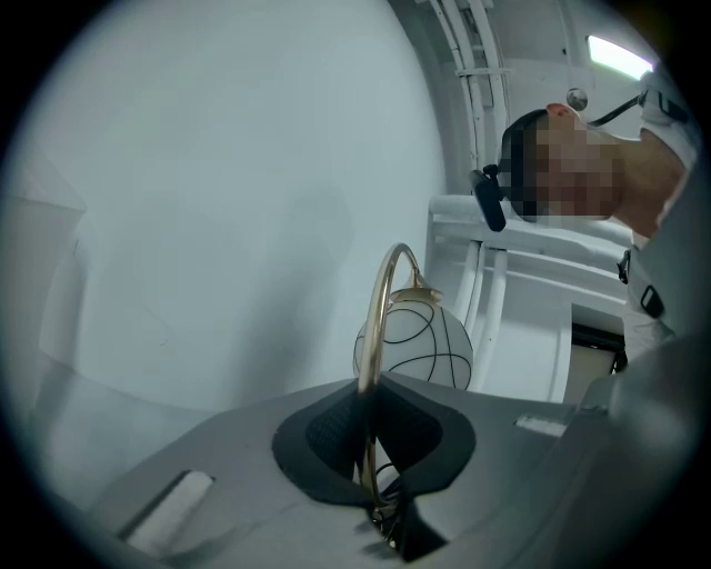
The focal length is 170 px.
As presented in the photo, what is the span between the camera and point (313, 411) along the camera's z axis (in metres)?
0.06

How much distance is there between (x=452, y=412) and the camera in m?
0.05

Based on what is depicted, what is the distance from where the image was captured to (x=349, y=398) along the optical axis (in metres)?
0.07

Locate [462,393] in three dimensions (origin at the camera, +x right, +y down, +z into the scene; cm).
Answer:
(4.7, 4.9, 6.0)

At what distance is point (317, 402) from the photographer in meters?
0.06

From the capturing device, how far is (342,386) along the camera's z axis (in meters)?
0.08

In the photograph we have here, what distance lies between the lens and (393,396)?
6.9 cm

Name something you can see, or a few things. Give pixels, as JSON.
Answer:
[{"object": "globe", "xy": [420, 347]}, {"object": "stem", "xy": [380, 323]}]

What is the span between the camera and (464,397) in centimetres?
5.8

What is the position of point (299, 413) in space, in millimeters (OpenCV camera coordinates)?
(-22, 51, 54)

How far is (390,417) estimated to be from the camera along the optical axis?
2.76 inches
